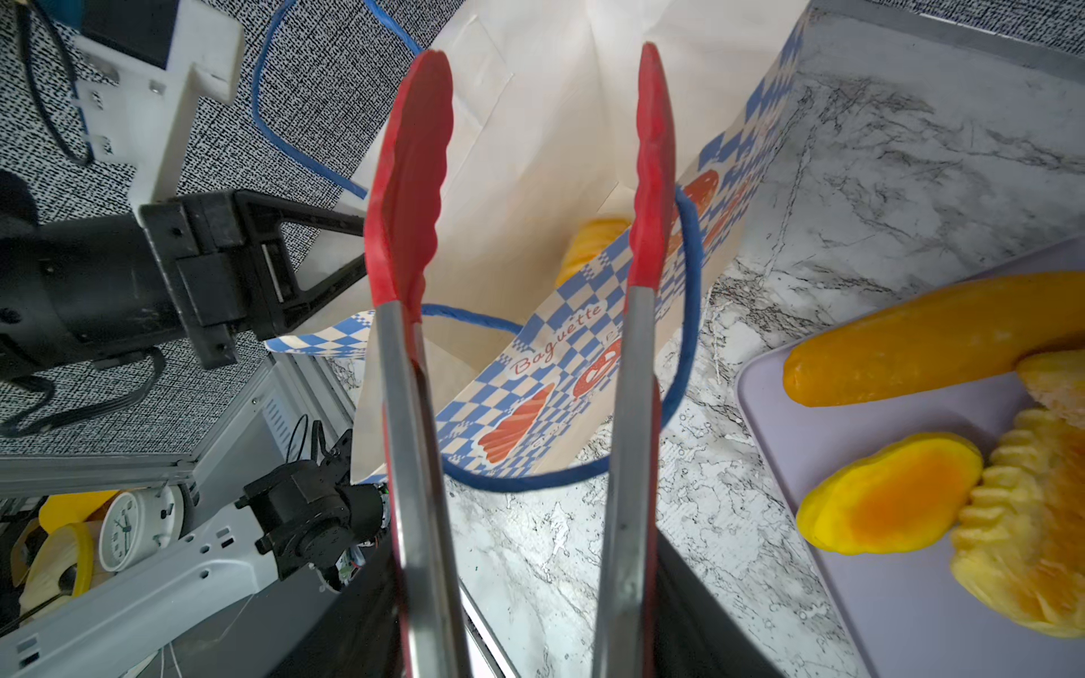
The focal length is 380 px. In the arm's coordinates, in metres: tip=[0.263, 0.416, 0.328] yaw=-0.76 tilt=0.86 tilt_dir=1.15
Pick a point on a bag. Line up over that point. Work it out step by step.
Bag: at (544, 60)
Spot straight below the gripper: (637, 484)
Error right in the picture ~ -0.011 m
Error up in the picture ~ 0.238 m
Picture right, in the arm's axes = (cos(yaw), sin(yaw)) = (cos(-0.76), sin(-0.76)) = (0.725, -0.689)
Picture up, in the arm's axes = (-sin(yaw), cos(yaw)) = (0.689, 0.725)
Move = error right * picture right + error up * picture up = -0.011 * (0.725, -0.689) + 0.238 * (0.689, 0.725) = (0.156, 0.180) m
New position = tip + move = (0.263, 0.416) + (0.156, 0.180) = (0.419, 0.596) m
Distance to move = sqrt(0.156**2 + 0.180**2) = 0.238 m
Lined up to begin with (within 0.02 m)? 0.238 >= 0.02, so no
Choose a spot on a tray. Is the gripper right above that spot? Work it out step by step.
Tray: at (921, 629)
Spot straight below the gripper: (637, 484)
Error right in the picture ~ 0.192 m
Error up in the picture ~ -0.090 m
Picture right, in the arm's axes = (cos(yaw), sin(yaw)) = (cos(-0.76), sin(-0.76)) = (0.725, -0.689)
Picture up, in the arm's axes = (-sin(yaw), cos(yaw)) = (0.689, 0.725)
Move = error right * picture right + error up * picture up = 0.192 * (0.725, -0.689) + (-0.090) * (0.689, 0.725) = (0.077, -0.198) m
New position = tip + move = (0.263, 0.416) + (0.077, -0.198) = (0.340, 0.218) m
Distance to move = sqrt(0.077**2 + (-0.198)**2) = 0.212 m
Lined up (within 0.02 m)? 0.212 >= 0.02, so no
